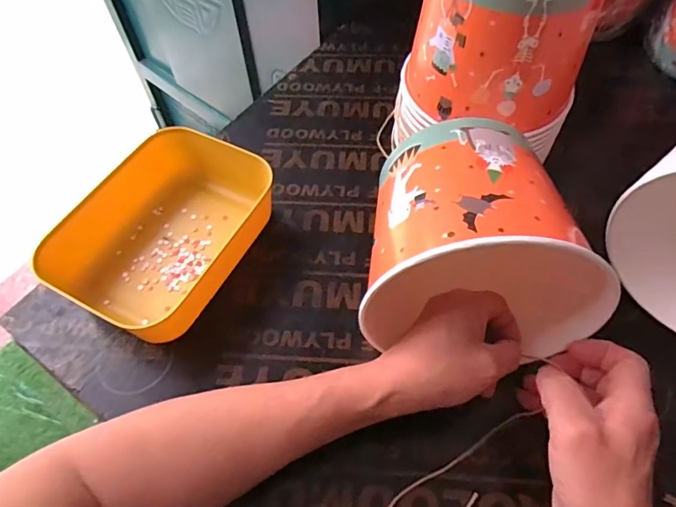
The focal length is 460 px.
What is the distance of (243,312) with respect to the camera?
0.407m

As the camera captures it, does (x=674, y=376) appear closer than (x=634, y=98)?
Yes

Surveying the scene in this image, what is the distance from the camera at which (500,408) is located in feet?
1.176

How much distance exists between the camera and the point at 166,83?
127.9 centimetres

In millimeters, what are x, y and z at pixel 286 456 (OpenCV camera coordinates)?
(-34, 135, 307)

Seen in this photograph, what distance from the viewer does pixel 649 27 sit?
1.943 feet

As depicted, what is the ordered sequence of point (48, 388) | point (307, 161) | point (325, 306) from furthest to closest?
point (48, 388) > point (307, 161) > point (325, 306)

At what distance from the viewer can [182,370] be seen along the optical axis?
38.3cm

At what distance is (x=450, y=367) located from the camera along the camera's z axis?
0.303m

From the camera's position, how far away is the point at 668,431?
35.0cm

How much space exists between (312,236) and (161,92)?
1101mm

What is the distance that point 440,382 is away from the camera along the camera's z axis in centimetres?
30.2

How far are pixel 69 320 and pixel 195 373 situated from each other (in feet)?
0.424

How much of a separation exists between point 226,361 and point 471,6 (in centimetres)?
33.6

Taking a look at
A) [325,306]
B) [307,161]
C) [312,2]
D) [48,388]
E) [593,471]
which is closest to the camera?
[593,471]

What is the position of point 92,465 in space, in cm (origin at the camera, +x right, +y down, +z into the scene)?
(-14.5, 12.5, 27.2)

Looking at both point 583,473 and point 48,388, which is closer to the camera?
point 583,473

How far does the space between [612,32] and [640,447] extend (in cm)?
53.2

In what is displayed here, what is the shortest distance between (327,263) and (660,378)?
28.9cm

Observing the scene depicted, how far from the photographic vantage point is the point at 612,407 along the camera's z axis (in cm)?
27.7

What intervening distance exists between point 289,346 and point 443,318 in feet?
0.458

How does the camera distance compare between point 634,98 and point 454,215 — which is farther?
point 634,98

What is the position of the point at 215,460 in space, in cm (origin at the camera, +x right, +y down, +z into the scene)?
(-7.7, 13.0, 29.0)
